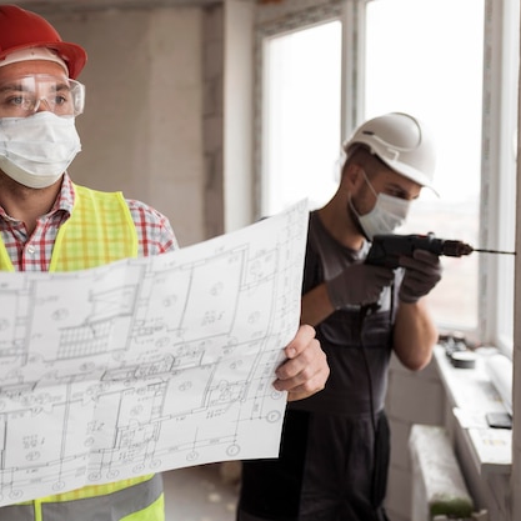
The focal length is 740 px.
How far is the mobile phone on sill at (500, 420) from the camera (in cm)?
192.4
